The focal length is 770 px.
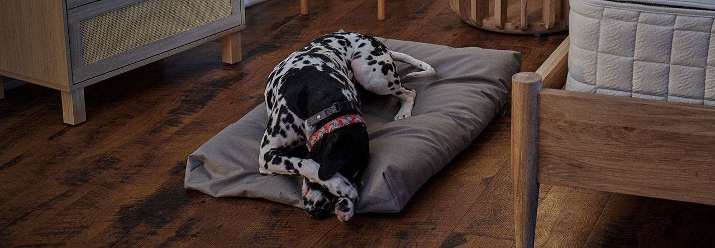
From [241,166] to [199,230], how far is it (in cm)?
30

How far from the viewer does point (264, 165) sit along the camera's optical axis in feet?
7.61

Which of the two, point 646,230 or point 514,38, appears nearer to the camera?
point 646,230

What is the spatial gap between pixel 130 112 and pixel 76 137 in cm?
28

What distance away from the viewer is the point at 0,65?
2984 millimetres

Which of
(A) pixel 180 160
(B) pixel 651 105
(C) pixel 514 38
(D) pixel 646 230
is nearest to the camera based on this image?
(B) pixel 651 105

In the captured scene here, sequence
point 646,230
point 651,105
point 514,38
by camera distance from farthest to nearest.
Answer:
point 514,38 > point 646,230 > point 651,105

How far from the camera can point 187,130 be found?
9.25ft

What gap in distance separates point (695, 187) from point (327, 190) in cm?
97

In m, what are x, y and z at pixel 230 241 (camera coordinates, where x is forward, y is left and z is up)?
(2.11, 0.35, -0.32)

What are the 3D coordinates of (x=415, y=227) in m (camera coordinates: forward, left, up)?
(2.16, -0.16, -0.29)

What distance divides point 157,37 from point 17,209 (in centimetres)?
103

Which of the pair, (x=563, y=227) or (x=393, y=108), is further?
(x=393, y=108)

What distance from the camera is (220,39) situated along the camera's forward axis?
3791mm

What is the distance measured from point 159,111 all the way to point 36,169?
58cm

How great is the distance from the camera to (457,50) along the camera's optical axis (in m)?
3.15

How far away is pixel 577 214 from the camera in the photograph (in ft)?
7.23

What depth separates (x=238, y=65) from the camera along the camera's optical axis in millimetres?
3506

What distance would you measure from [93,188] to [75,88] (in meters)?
0.57

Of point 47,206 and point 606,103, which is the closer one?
point 606,103

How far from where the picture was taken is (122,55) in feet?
9.71

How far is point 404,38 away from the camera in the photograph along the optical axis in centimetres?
379

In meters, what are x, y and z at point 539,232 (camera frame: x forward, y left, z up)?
(2.12, -0.50, -0.30)
